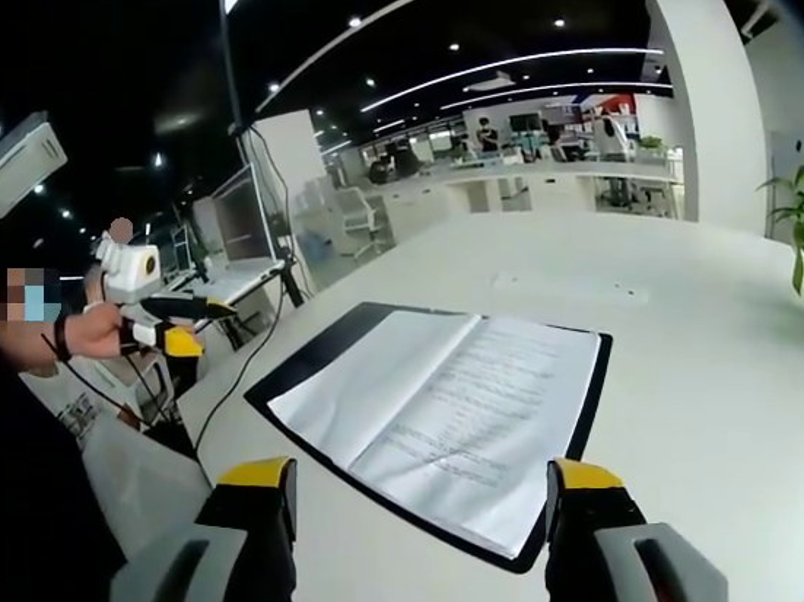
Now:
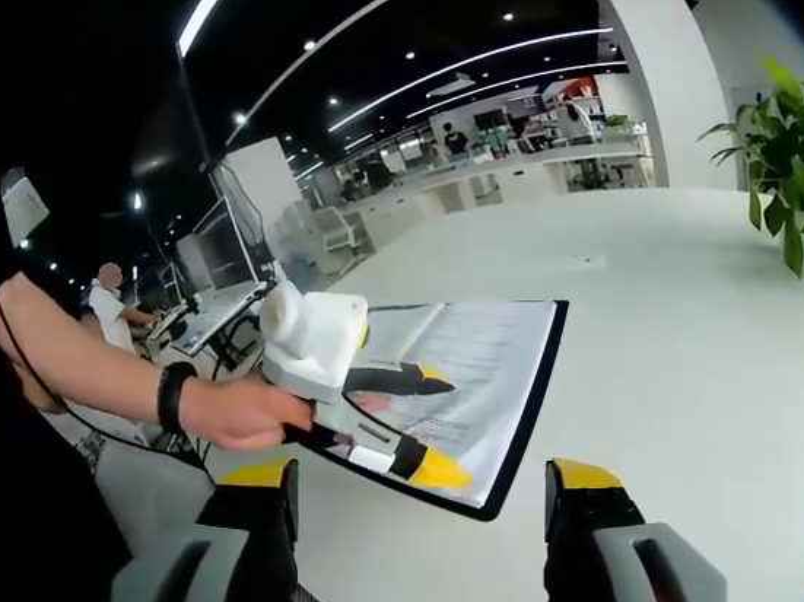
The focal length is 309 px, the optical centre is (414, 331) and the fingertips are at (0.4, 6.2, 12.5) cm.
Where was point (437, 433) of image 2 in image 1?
[471, 471]
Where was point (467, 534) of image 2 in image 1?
[488, 576]
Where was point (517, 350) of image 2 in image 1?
[560, 385]
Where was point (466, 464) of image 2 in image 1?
[502, 511]
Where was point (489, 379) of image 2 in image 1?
[530, 415]
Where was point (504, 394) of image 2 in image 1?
[545, 434]
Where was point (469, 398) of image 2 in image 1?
[507, 434]
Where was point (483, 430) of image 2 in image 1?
[523, 474]
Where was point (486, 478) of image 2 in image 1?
[522, 529]
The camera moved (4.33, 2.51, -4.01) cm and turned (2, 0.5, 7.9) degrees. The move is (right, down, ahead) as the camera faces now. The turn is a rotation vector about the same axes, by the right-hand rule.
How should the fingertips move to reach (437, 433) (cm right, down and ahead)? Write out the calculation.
Match in image 1: (471, 471)
Lens distortion: too large to triangulate
Depth ≈ 28.4 cm
Right of the camera ≈ 2.2 cm
Down from the camera ≈ 9.8 cm
Offset = (right, down, depth) − fingertips = (2.2, 9.8, 28.4) − (0.4, 6.2, 12.5) = (1.8, 3.6, 15.9) cm
Between the fingers? no
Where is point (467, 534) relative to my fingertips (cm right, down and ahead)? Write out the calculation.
Match in image 1: (488, 576)
Lens distortion: too large to triangulate
Depth ≈ 19.7 cm
Right of the camera ≈ 4.1 cm
Down from the camera ≈ 15.6 cm
Offset = (right, down, depth) − fingertips = (4.1, 15.6, 19.7) − (0.4, 6.2, 12.5) = (3.7, 9.4, 7.2) cm
Between the fingers? no
